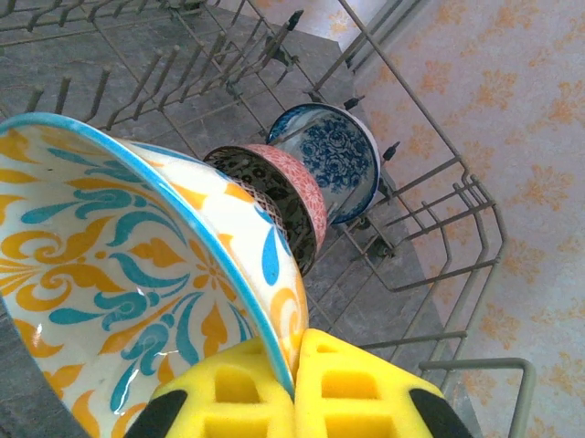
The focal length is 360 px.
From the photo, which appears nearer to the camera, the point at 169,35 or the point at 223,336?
the point at 223,336

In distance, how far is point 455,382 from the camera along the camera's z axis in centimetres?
43.8

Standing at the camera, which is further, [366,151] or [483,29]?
[483,29]

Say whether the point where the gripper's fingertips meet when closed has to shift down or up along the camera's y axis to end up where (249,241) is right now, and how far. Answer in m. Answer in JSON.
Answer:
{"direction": "up", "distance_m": 0.030}

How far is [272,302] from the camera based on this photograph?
0.071 metres

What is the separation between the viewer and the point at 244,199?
86 millimetres

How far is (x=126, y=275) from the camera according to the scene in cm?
14.7

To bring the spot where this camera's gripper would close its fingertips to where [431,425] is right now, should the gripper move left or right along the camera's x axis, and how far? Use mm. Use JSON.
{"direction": "right", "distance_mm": 20}

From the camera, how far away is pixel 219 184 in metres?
0.083

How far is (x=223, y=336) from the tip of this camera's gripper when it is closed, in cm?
5.9

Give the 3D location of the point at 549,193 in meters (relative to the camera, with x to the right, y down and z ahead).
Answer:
(0.295, -0.026, 0.412)

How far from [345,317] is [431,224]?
237 millimetres

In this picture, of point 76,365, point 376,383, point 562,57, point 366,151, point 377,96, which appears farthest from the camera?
point 377,96

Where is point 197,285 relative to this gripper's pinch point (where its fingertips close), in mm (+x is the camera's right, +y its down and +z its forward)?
(-40, -7, 52)

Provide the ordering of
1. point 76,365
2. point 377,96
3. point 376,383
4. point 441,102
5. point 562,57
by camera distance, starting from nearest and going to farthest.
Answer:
point 376,383
point 76,365
point 562,57
point 441,102
point 377,96

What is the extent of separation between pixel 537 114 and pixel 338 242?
0.279 m

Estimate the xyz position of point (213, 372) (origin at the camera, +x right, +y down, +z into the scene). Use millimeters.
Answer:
(-16, 31, 70)

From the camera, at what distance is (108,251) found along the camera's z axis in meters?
0.142

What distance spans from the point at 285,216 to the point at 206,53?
0.950 ft

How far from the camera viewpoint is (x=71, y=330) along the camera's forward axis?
137mm

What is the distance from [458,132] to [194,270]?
0.468m

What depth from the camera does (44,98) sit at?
31.6cm

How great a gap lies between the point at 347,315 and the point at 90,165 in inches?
13.10

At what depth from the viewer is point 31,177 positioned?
11.0 centimetres

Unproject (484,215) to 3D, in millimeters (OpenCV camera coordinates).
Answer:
(252, 0, 475)

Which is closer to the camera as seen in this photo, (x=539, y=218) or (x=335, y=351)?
(x=335, y=351)

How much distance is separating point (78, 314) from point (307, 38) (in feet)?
1.773
